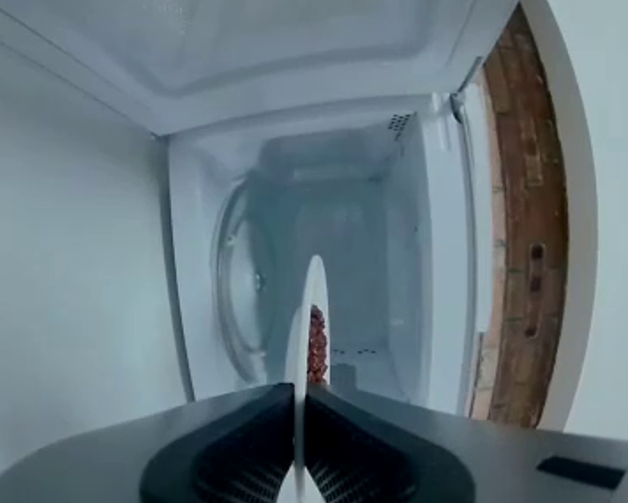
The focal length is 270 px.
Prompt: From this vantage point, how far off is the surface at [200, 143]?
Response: Maybe 8.4 inches.

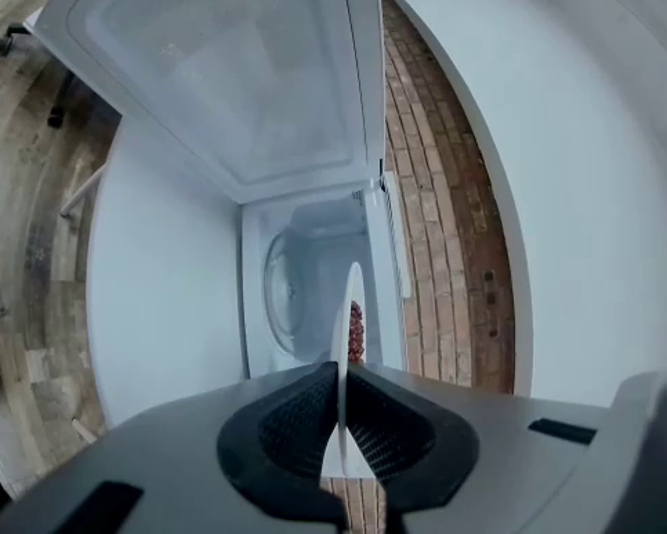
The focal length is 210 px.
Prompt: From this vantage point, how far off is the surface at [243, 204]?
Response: Maybe 13.1 inches.

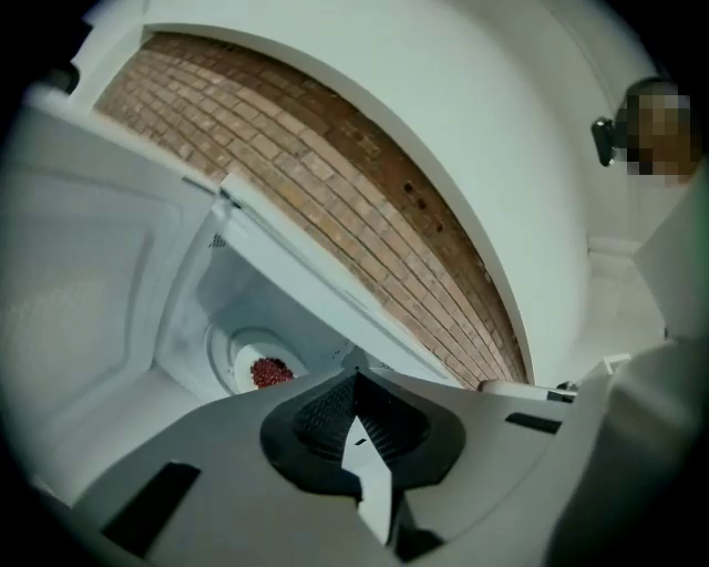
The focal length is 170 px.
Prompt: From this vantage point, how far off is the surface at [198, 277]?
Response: Maybe 5.4 inches.

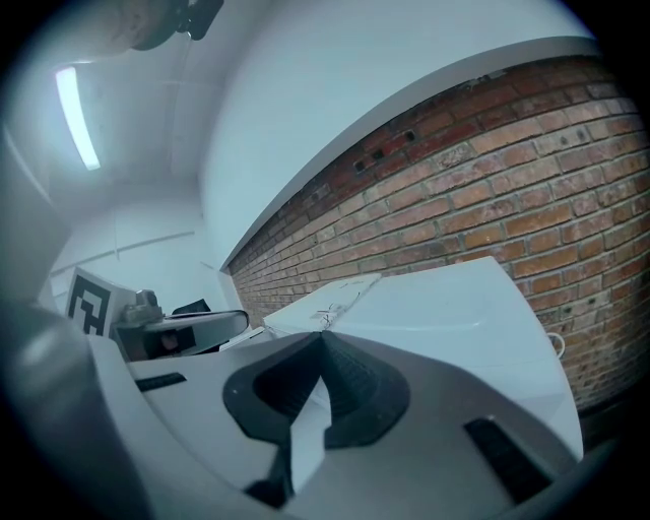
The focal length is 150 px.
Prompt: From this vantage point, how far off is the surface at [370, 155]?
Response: Maybe 18.2 inches.

